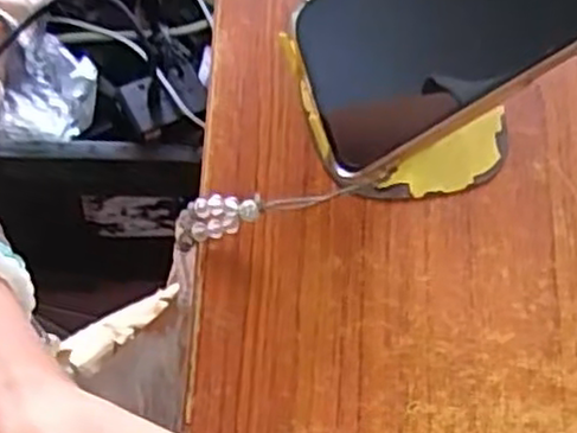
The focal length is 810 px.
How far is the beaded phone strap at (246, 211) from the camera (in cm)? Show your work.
Endpoints: (179, 252), (359, 189)
Real size ≈ 7.9 cm
Size in the image = √((359 − 179)² + (252 − 189)²) = 191 px
Depth = focal length × real size / size in the image = 810 × 7.9 / 191 = 33.5 cm
